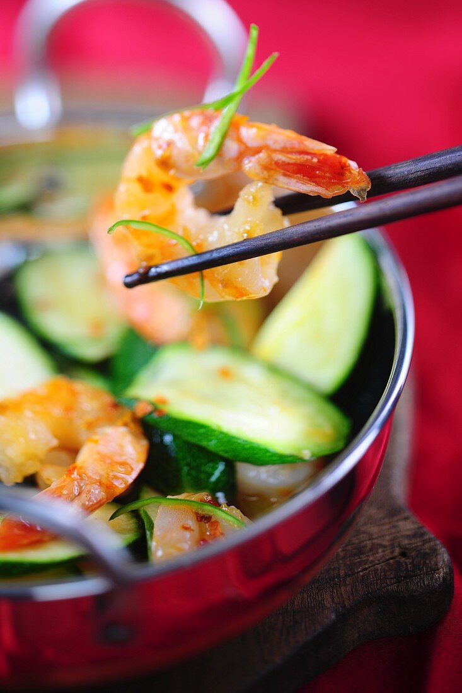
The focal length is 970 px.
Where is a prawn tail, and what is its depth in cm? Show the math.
Pixel: (309, 172)
Opposite edges: (242, 162), (370, 181)
Size in pixels = √((370 − 242)² + (181 − 162)²) = 129 px
Physical size ≈ 2.7 cm
Depth = focal length × physical size ÷ size in pixels = 970 × 2.7 ÷ 129 = 20.3 cm
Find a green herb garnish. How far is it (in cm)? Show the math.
Pixel: (223, 102)
Opposite edges: (195, 164), (271, 53)
Size in pixels = √((271 − 195)² + (164 − 53)²) = 135 px
Physical size ≈ 2.9 cm
Depth = focal length × physical size ÷ size in pixels = 970 × 2.9 ÷ 135 = 20.8 cm
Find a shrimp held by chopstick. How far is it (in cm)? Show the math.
Pixel: (253, 207)
Opposite edges: (117, 211), (360, 170)
Size in pixels = √((360 − 117)² + (211 − 170)²) = 246 px
Physical size ≈ 5.6 cm
Depth = focal length × physical size ÷ size in pixels = 970 × 5.6 ÷ 246 = 22.1 cm
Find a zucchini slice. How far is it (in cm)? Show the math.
Pixel: (238, 407)
Opposite edges: (138, 375), (346, 438)
Size in pixels = √((346 − 138)² + (438 − 375)²) = 217 px
Physical size ≈ 5.3 cm
Depth = focal length × physical size ÷ size in pixels = 970 × 5.3 ÷ 217 = 23.7 cm
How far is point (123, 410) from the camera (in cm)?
24.3
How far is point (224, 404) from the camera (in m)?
0.24
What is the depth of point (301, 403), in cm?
24.1
